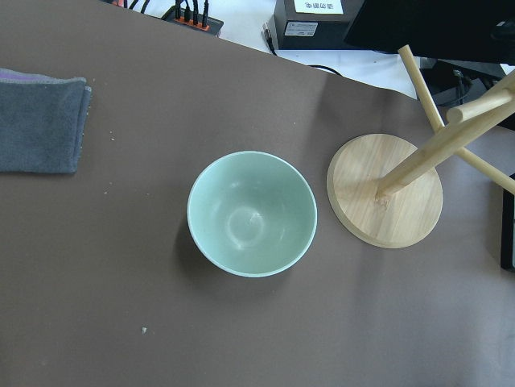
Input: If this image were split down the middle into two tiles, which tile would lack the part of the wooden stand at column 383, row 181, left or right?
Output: left
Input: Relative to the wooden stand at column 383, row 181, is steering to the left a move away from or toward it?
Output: away from
